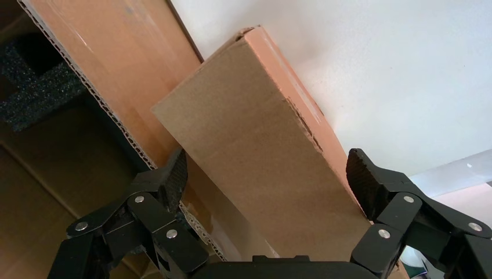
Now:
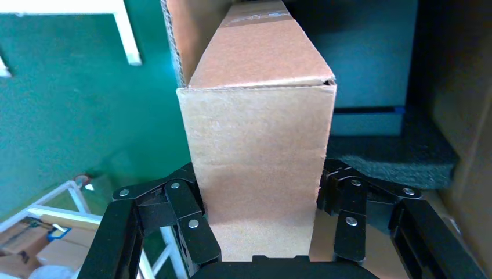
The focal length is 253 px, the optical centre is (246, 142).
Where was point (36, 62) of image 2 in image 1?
out of view
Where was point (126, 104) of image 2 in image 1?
hidden
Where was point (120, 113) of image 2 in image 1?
hidden
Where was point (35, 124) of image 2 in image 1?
out of view
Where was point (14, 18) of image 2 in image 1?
out of view
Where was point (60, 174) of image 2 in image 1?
out of view
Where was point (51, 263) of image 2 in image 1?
out of view
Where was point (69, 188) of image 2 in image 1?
out of view
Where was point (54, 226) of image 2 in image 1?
out of view
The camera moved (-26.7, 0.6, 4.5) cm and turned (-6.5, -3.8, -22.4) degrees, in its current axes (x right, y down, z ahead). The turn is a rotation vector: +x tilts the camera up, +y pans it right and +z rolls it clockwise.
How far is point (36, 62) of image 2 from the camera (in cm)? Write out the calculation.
Match in image 1: out of view, so can't triangulate
Depth by eye ≈ 115.2 cm
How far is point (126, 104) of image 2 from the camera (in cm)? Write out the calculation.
Match in image 1: hidden, so can't triangulate
Depth by eye ≈ 114.7 cm
